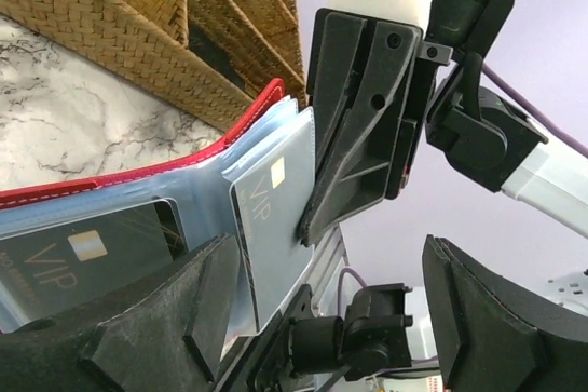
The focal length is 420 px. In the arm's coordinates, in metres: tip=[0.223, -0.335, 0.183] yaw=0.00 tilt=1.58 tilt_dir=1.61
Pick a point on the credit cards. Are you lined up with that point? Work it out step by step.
Credit cards: pixel (271, 215)
Where the gripper would land if lowered vertically: left of the picture
Gap right in the picture ~ 0.001 m
Gap up in the picture ~ 0.021 m
Picture right, in the arm's axes = (cos(yaw), sin(yaw)) = (cos(0.00), sin(0.00)) = (1.000, 0.000)
Picture up, in the arm's axes = (-sin(yaw), cos(yaw)) = (0.000, 1.000)
Move = gap right * picture right + gap up * picture up = 0.001 * (1.000, 0.000) + 0.021 * (0.000, 1.000) = (0.001, 0.021) m
Target = tip + move = (0.223, -0.335) + (0.001, 0.021) = (0.224, -0.314) m
Length of the move = sqrt(0.001**2 + 0.021**2) = 0.021 m
Lined up (within 0.02 m)? 0.021 >= 0.02, so no
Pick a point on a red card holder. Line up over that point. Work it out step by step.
Red card holder: pixel (119, 188)
Where the gripper would land if lowered vertically: left of the picture
Gap right in the picture ~ -0.045 m (measured in the arm's xy plane; from this camera angle, the point appears right of the landing spot)
Gap up in the picture ~ 0.004 m
Picture right, in the arm's axes = (cos(yaw), sin(yaw)) = (cos(0.00), sin(0.00)) = (1.000, 0.000)
Picture up, in the arm's axes = (-sin(yaw), cos(yaw)) = (0.000, 1.000)
Move = gap right * picture right + gap up * picture up = -0.045 * (1.000, 0.000) + 0.004 * (0.000, 1.000) = (-0.045, 0.004) m
Target = tip + move = (0.223, -0.335) + (-0.045, 0.004) = (0.178, -0.331) m
Length of the move = sqrt((-0.045)**2 + 0.004**2) = 0.045 m
Already lined up (within 0.02 m)? 0.045 >= 0.02, so no
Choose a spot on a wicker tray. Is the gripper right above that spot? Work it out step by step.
Wicker tray: pixel (130, 26)
Where the gripper would land if lowered vertically: left of the picture
Gap right in the picture ~ -0.043 m (measured in the arm's xy plane; from this camera angle, the point appears right of the landing spot)
Gap up in the picture ~ 0.149 m
Picture right, in the arm's axes = (cos(yaw), sin(yaw)) = (cos(0.00), sin(0.00)) = (1.000, 0.000)
Picture up, in the arm's axes = (-sin(yaw), cos(yaw)) = (0.000, 1.000)
Move = gap right * picture right + gap up * picture up = -0.043 * (1.000, 0.000) + 0.149 * (0.000, 1.000) = (-0.043, 0.149) m
Target = tip + move = (0.223, -0.335) + (-0.043, 0.149) = (0.180, -0.186) m
Length of the move = sqrt((-0.043)**2 + 0.149**2) = 0.155 m
Lined up (within 0.02 m)? 0.155 >= 0.02, so no
